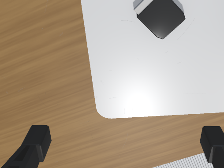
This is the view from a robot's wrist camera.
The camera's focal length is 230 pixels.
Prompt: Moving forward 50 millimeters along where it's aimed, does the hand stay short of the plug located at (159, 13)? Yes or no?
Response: Yes.

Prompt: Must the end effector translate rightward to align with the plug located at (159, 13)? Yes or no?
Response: Yes.

